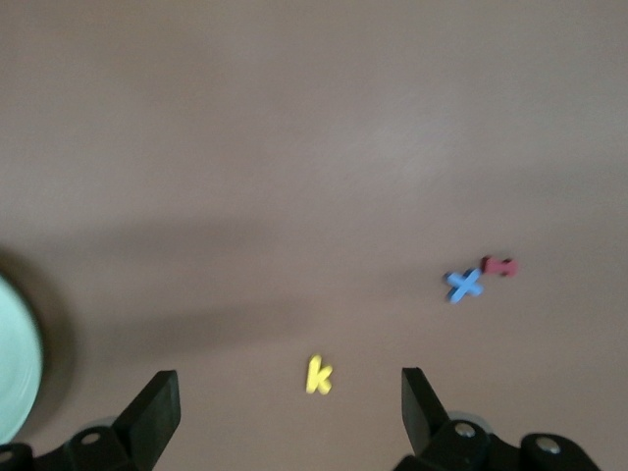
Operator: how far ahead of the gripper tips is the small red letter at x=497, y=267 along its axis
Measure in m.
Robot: 0.208 metres
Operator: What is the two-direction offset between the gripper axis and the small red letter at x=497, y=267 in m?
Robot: right: 0.191 metres, up: 0.006 metres
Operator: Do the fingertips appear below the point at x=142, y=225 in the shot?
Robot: yes
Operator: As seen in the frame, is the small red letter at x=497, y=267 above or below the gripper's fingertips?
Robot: above
